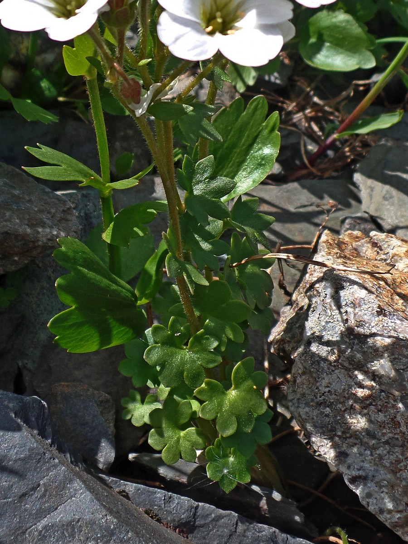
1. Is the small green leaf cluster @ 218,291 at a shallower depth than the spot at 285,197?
yes
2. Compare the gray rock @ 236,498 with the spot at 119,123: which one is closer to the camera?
the gray rock @ 236,498
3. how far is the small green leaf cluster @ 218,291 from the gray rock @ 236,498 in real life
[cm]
4.7 centimeters
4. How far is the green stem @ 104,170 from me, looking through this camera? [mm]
152 millimeters
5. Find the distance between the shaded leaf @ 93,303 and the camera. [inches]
5.8 inches
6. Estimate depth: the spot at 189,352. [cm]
14.4 centimeters
